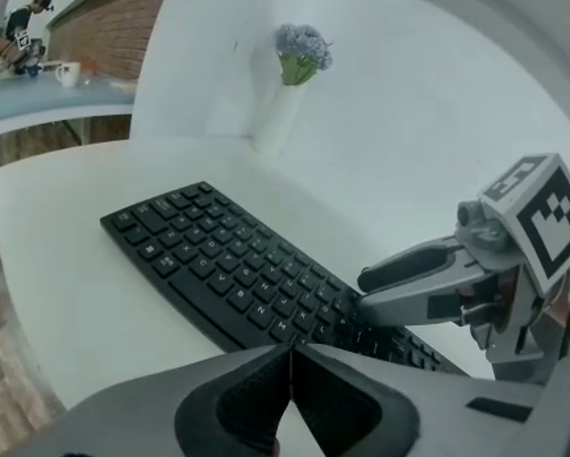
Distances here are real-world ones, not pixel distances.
- the spot at pixel (435, 237) distance from the spot at pixel (398, 173): 20.0 cm
- farther target (the keyboard at pixel (236, 274), the spot at pixel (356, 170)): the spot at pixel (356, 170)
